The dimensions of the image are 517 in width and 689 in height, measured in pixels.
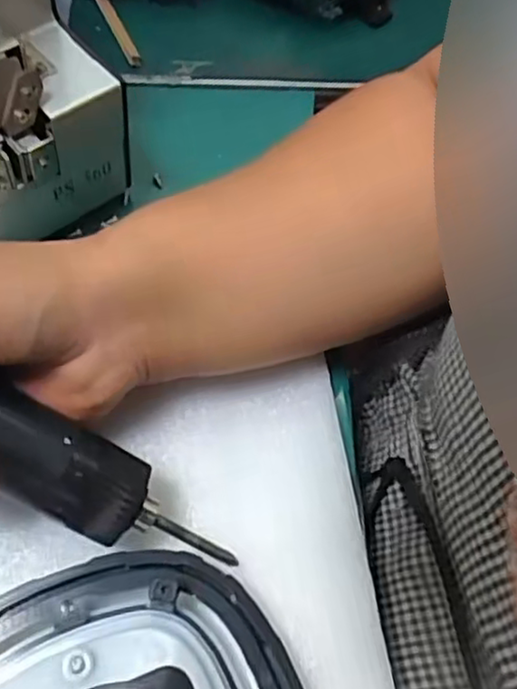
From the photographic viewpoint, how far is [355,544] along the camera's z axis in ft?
0.918

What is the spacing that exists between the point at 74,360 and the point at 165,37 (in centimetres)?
27.8

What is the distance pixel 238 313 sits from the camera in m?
0.265

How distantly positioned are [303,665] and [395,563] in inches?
2.93

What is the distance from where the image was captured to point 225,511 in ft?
0.924

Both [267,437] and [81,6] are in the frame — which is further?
[81,6]

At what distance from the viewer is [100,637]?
231 mm

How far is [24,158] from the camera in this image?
280 mm

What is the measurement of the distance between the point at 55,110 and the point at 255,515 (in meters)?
0.192

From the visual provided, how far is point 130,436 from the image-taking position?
0.942 ft

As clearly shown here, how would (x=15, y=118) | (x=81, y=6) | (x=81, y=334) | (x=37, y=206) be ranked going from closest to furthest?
(x=81, y=334) < (x=15, y=118) < (x=37, y=206) < (x=81, y=6)

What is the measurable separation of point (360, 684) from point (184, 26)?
38.7 centimetres

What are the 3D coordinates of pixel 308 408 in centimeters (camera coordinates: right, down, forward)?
(2.2, 2.8, 30.6)

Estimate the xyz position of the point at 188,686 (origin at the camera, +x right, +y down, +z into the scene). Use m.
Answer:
(-0.023, 0.109, 0.224)

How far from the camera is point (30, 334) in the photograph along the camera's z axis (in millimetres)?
228

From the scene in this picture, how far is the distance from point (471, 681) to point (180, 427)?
0.152 meters

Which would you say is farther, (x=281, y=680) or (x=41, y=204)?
(x=41, y=204)

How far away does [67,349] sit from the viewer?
240mm

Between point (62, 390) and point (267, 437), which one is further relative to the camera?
point (267, 437)

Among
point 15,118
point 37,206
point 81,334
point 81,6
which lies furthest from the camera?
point 81,6

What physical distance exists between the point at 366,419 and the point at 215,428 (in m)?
0.108

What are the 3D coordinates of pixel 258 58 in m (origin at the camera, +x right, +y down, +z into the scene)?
(0.000, -0.200, 0.456)

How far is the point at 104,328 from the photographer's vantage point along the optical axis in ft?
0.793
